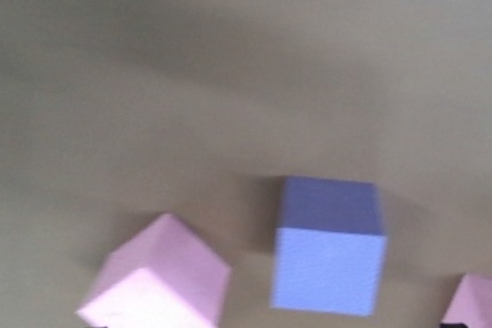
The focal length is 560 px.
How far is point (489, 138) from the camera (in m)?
0.352
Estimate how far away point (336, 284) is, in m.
0.333
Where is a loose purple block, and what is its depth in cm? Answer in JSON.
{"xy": [329, 245], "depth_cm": 32.1}
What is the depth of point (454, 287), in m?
0.404
